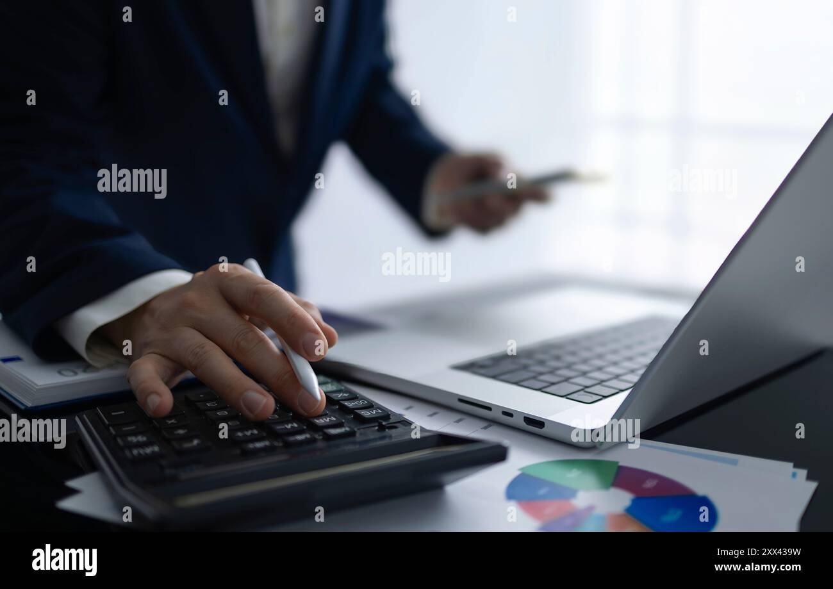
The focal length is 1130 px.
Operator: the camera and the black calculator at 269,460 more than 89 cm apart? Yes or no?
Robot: no
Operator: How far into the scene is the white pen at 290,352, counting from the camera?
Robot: 55.5 cm
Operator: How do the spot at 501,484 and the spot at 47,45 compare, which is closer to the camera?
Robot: the spot at 501,484
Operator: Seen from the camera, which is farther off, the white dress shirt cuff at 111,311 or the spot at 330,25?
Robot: the spot at 330,25
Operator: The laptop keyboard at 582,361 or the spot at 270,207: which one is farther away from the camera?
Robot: the spot at 270,207
